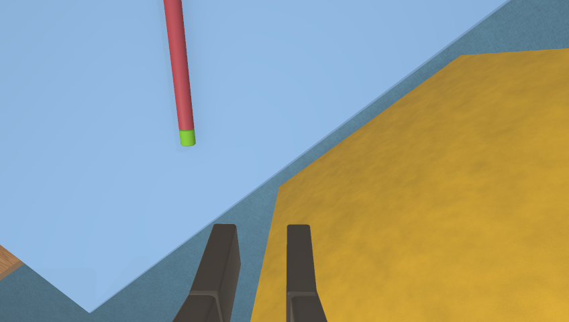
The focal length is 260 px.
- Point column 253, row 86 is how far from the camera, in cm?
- 19.6 cm
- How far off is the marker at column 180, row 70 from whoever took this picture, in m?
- 0.185 m
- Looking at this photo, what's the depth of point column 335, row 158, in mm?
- 860 mm
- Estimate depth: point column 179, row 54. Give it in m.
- 0.182 m
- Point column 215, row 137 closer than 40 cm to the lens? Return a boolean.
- true
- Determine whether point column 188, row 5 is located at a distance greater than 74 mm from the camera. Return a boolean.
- true
